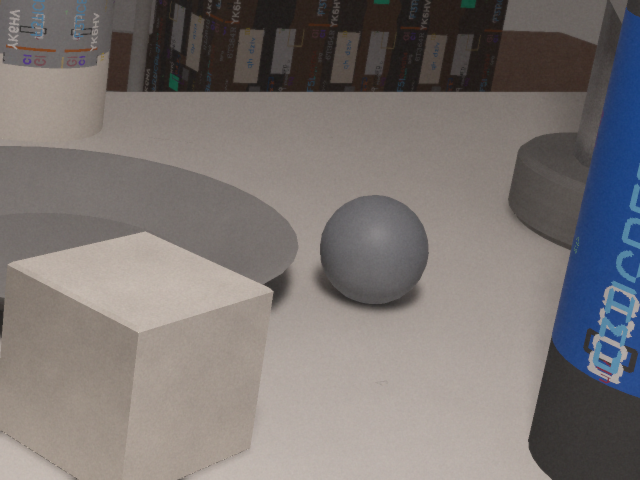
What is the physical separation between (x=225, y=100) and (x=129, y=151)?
14.8 centimetres

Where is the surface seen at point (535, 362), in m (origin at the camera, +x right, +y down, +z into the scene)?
(0.085, 0.048, 0.518)

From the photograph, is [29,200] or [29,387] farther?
[29,200]

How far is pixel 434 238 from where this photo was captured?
0.643 metres

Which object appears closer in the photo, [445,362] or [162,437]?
[162,437]

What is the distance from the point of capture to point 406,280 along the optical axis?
0.532 meters

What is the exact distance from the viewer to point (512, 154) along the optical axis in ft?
2.690

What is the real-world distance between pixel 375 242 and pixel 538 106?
1.544 feet

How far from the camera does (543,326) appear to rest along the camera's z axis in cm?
55.5

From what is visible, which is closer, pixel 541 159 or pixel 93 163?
pixel 93 163

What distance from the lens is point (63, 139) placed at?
27.65 inches

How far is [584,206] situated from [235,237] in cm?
18.9

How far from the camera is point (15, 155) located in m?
0.602

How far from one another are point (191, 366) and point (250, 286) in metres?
0.033

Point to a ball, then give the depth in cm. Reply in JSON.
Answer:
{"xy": [374, 249], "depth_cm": 52.3}

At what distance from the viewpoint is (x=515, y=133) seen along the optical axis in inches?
34.39

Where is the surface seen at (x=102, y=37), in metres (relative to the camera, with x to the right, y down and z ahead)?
(-0.116, -0.108, 0.703)

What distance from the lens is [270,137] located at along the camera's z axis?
0.773 m
